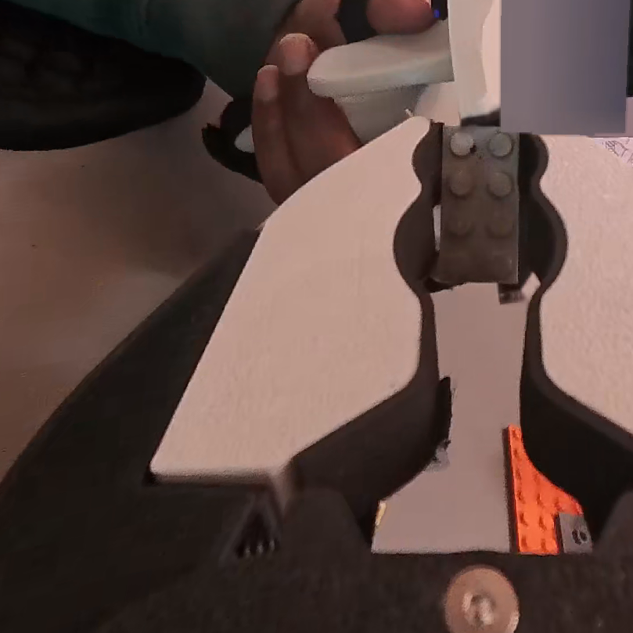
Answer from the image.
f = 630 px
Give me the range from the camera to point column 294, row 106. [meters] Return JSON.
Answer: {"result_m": 0.211}
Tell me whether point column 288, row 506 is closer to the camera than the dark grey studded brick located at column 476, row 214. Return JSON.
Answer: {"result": true}
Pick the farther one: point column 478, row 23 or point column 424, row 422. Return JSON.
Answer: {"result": "point column 478, row 23"}
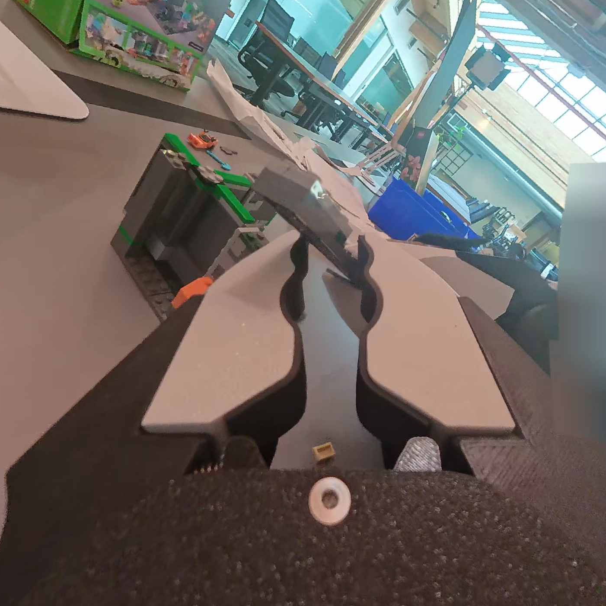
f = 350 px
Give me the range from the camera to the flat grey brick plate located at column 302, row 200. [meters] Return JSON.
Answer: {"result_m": 0.089}
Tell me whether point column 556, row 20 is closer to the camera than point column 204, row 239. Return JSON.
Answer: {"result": false}
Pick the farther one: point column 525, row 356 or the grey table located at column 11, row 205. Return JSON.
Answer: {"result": "grey table located at column 11, row 205"}
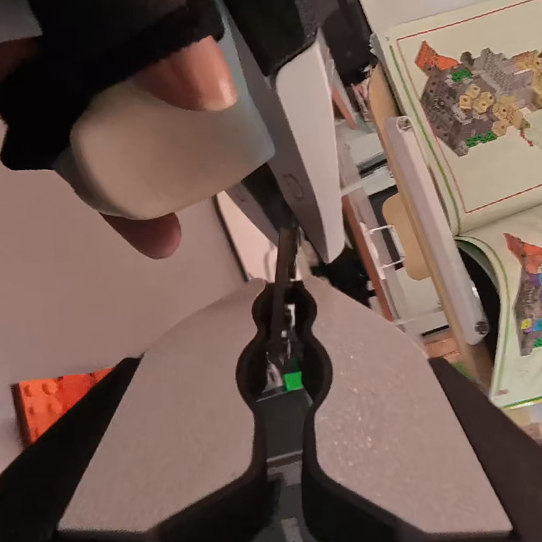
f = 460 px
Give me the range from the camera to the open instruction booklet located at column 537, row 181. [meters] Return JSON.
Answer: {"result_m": 0.413}
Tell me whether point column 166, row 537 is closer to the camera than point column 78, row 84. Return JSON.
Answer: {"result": true}
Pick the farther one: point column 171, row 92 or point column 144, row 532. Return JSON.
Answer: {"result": "point column 171, row 92"}
